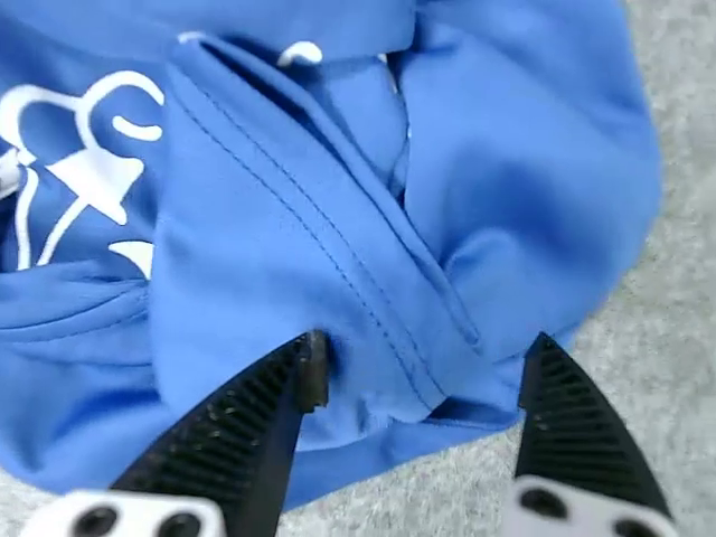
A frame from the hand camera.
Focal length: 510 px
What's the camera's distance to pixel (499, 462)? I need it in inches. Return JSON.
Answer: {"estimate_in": 7.0}
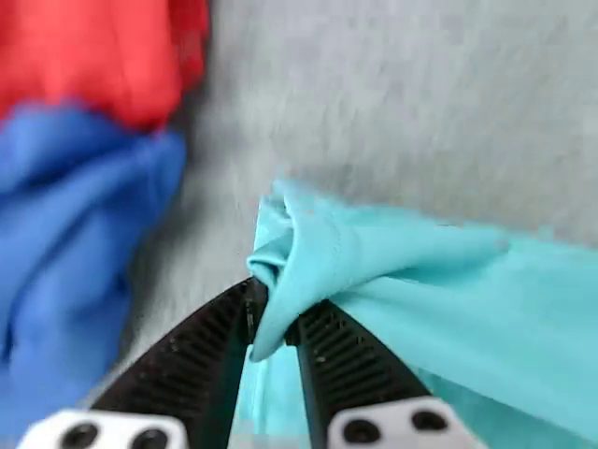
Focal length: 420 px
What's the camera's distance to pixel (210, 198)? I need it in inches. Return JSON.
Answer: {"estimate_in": 9.6}
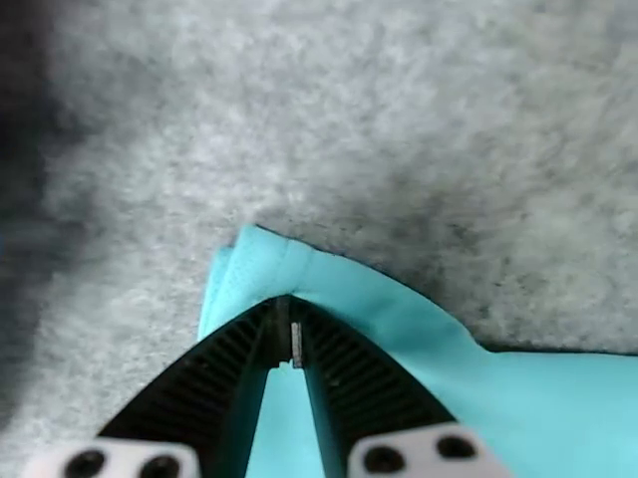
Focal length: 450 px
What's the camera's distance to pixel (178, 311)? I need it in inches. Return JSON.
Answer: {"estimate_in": 5.1}
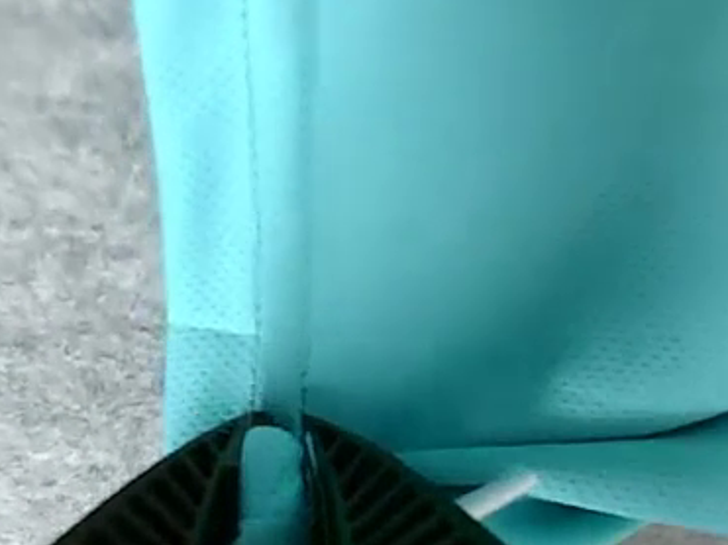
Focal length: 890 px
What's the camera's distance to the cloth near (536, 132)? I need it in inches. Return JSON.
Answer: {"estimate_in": 4.6}
